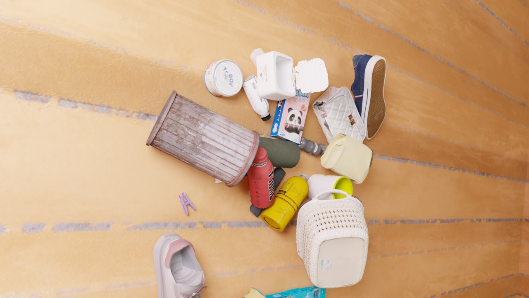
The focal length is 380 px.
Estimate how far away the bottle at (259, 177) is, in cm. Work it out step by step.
Edge pixels: (259, 147), (263, 208)
Actual size ~ 14.5 cm
Size in the image = sqrt((263 - 259)**2 + (208 - 147)**2) = 61 px
Distance = focal length * actual size / size in the image = 380 * 14.5 / 61 = 90.3 cm
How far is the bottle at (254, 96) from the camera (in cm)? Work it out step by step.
Edge pixels: (246, 77), (267, 120)
Actual size ~ 12.0 cm
Size in the image = sqrt((267 - 246)**2 + (120 - 77)**2) = 48 px
Distance = focal length * actual size / size in the image = 380 * 12.0 / 48 = 95.0 cm
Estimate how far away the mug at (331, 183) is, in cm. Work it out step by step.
Edge pixels: (308, 186), (352, 186)
Actual size ~ 12.6 cm
Size in the image = 352 - 308 = 44 px
Distance = focal length * actual size / size in the image = 380 * 12.6 / 44 = 108.8 cm
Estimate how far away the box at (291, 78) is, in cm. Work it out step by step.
Edge pixels: (256, 74), (328, 81)
Actual size ~ 18.1 cm
Size in the image = sqrt((328 - 256)**2 + (81 - 74)**2) = 72 px
Distance = focal length * actual size / size in the image = 380 * 18.1 / 72 = 95.5 cm
